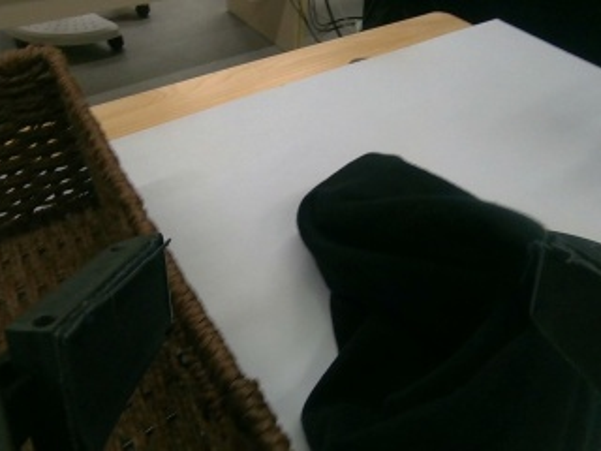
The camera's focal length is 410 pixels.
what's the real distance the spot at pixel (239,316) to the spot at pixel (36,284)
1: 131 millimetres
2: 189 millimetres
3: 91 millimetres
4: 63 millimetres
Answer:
1
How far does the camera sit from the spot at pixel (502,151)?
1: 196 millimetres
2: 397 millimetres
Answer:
2
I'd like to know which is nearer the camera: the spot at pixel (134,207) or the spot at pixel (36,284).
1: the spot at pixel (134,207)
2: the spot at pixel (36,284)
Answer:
1
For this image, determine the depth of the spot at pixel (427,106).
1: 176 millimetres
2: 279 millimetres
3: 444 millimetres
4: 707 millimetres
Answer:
3
